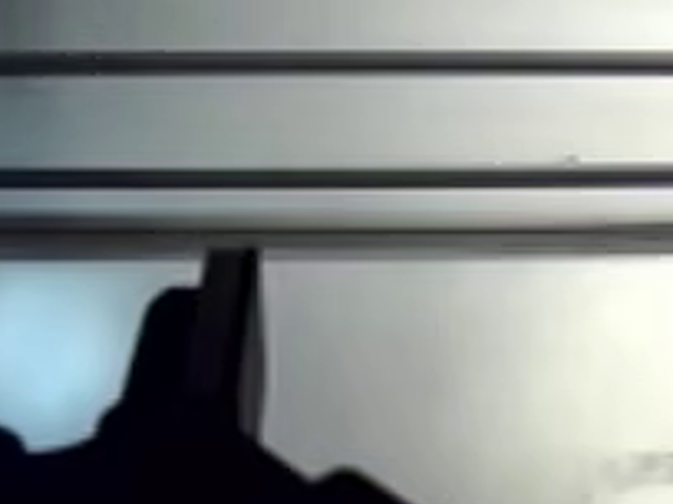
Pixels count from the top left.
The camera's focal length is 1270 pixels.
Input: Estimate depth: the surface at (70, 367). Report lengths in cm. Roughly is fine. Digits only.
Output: 54
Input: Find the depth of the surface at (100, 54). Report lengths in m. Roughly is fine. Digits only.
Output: 0.48
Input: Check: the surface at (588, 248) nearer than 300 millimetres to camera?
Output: Nope
